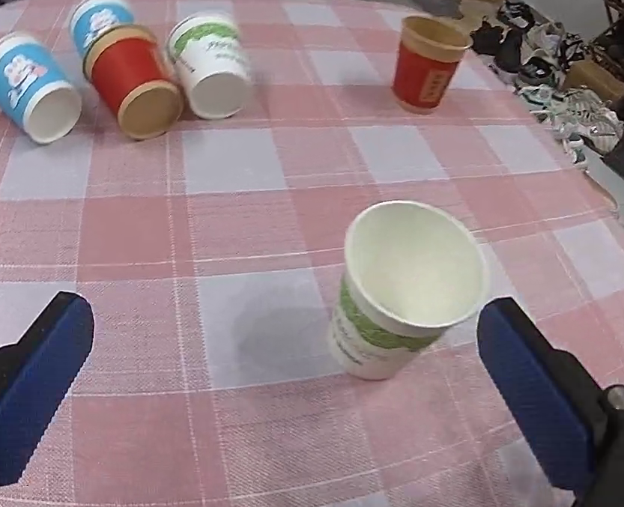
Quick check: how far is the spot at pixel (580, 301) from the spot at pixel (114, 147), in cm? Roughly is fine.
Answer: roughly 40 cm
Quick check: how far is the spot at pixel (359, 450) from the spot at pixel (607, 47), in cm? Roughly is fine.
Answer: roughly 215 cm
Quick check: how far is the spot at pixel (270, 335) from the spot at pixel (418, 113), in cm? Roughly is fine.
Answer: roughly 30 cm
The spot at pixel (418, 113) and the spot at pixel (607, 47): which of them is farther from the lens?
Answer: the spot at pixel (607, 47)
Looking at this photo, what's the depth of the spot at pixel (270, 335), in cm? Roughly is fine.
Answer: roughly 27 cm
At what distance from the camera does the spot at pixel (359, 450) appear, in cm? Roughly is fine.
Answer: roughly 24 cm
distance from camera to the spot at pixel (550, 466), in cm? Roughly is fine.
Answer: roughly 8 cm
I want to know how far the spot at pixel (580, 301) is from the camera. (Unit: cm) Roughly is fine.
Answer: roughly 33 cm
